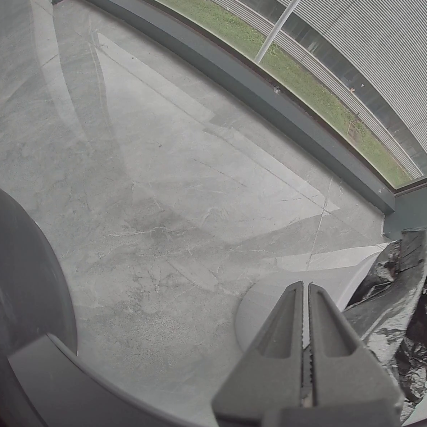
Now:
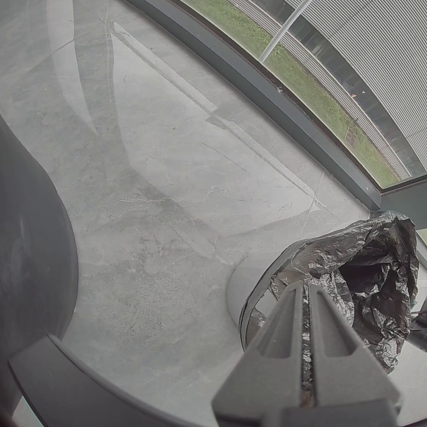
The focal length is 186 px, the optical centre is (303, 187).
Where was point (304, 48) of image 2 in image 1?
[299, 46]
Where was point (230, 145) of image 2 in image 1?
[225, 158]
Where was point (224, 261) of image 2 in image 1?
[229, 291]
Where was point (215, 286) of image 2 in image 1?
[222, 320]
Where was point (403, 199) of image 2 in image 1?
[417, 200]
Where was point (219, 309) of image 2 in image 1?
[228, 343]
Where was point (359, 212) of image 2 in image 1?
[373, 217]
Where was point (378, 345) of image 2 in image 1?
[405, 376]
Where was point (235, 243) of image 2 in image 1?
[240, 270]
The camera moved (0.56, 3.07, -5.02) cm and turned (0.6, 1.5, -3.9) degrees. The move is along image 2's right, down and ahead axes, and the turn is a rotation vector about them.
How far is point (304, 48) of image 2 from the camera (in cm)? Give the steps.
Same point in image 1: (299, 46)
Lens distortion: too large to triangulate
Estimated depth: about 45.0 cm
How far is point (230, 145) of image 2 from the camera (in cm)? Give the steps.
Same point in image 1: (225, 158)
Lens distortion: small
With the camera's turn undone = (225, 158) rotated by (-0.6, -1.5, 3.9) degrees = (221, 154)
Shift in x = 221 - 230 = -9 px, too small to triangulate
Estimated depth: about 40.0 cm
